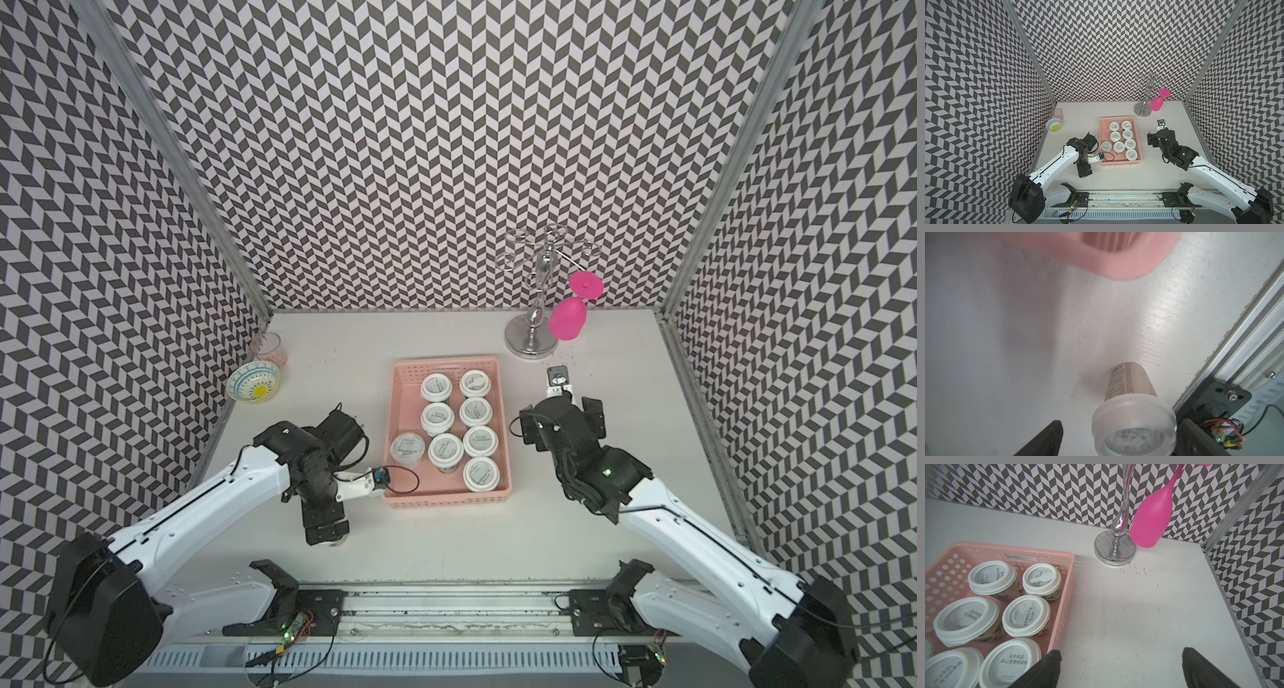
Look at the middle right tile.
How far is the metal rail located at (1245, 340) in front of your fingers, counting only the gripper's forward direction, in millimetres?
68

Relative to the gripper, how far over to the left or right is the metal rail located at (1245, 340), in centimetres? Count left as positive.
-14.9

